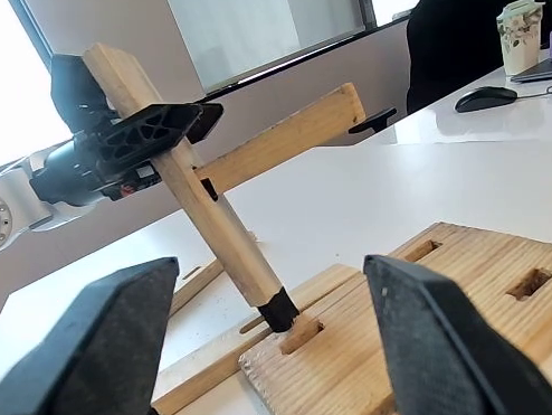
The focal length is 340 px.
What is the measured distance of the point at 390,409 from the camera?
0.184m

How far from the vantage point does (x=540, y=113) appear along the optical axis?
0.571m

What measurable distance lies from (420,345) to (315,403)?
0.156m

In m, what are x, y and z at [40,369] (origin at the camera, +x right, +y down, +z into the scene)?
(-0.042, 0.029, 0.059)

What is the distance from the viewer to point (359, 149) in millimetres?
755

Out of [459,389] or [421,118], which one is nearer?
[459,389]

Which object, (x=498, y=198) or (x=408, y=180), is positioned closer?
(x=498, y=198)

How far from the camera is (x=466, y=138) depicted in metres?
0.590

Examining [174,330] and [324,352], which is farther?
[174,330]

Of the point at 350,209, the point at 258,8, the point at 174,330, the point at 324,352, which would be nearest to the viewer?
the point at 324,352

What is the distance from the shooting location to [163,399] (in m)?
0.253

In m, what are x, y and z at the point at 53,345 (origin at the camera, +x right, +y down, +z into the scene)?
(-0.043, 0.027, 0.064)

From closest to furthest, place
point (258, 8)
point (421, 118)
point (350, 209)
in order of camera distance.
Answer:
point (350, 209)
point (421, 118)
point (258, 8)

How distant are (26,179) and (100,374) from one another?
0.907ft

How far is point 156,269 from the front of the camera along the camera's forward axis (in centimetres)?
9.5

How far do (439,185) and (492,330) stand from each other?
1.459 ft

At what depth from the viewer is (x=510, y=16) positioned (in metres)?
0.799

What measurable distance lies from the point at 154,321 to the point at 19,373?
34 millimetres

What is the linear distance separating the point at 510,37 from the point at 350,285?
0.833 m

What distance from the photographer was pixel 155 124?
22.9 centimetres

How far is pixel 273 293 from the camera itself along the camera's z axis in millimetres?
247

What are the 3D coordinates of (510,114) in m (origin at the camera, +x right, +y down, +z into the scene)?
(0.414, -0.162, 0.619)

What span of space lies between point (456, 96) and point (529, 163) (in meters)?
0.502
